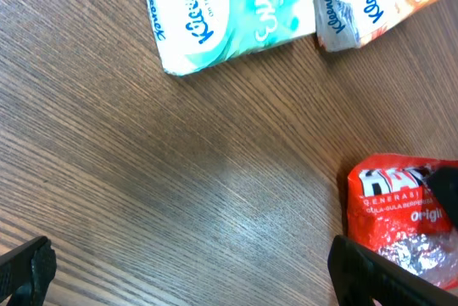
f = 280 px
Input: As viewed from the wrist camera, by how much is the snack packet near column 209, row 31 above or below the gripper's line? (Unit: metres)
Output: Approximately 0.068 m up.
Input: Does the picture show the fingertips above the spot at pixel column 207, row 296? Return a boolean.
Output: True.
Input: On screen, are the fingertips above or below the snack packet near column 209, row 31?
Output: In the shot, the fingertips are below the snack packet near column 209, row 31.
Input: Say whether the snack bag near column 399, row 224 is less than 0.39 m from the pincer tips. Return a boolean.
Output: true
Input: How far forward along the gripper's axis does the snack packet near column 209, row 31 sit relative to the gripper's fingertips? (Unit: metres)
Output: Around 0.048 m forward.
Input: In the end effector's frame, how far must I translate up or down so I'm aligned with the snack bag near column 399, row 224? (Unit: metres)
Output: It's 0.050 m down in the gripper's frame.
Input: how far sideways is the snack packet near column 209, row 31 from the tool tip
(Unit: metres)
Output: Estimate: 0.008 m right.
